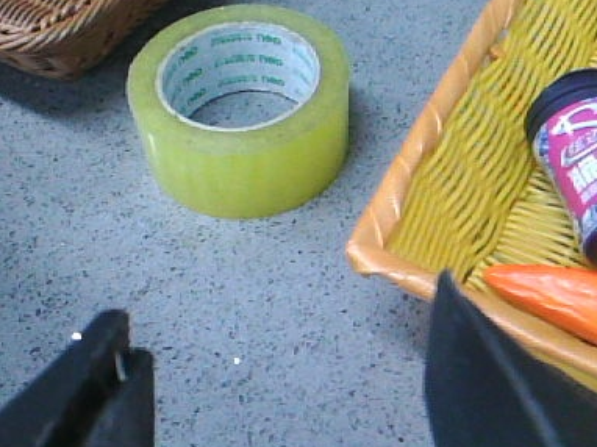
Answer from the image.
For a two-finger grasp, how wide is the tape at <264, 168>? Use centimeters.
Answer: 10
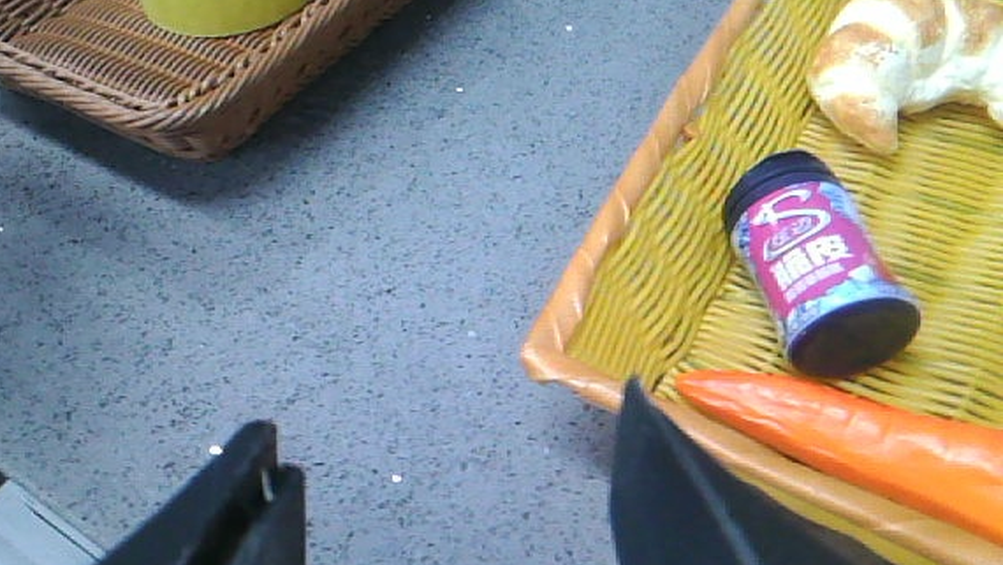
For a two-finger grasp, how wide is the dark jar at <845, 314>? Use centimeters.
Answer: 4
